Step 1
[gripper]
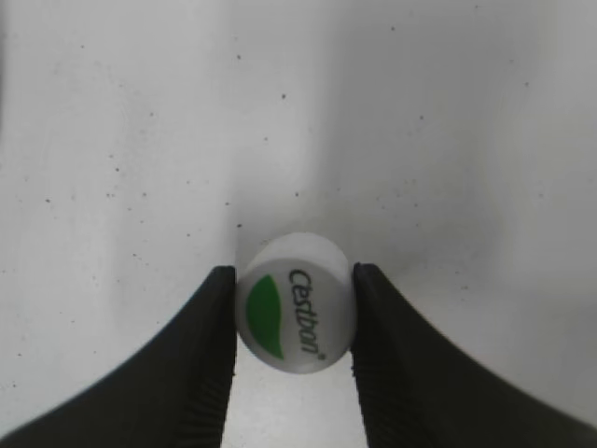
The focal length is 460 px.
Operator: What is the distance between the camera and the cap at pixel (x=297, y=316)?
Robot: About 10.8 centimetres.
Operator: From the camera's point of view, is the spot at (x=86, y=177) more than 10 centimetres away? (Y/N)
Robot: Y
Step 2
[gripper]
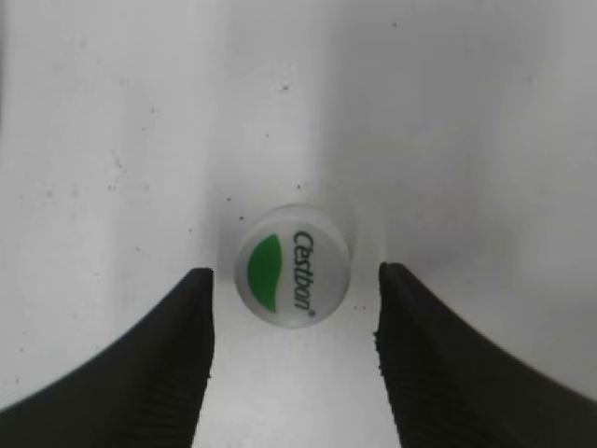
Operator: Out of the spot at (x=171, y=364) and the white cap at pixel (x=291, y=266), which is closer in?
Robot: The spot at (x=171, y=364) is nearer the lens.
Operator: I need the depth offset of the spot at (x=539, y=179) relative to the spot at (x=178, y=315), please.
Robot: 3.0 centimetres farther.
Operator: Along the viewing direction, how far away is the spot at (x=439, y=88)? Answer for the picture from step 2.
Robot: The spot at (x=439, y=88) sits about 12.0 centimetres away.
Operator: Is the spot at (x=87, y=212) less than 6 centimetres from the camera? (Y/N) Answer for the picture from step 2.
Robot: N
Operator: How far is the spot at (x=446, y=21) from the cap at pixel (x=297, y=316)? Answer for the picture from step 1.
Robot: Looks like 8.1 centimetres.
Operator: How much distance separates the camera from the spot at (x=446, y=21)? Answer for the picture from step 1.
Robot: The spot at (x=446, y=21) sits about 11.4 centimetres away.
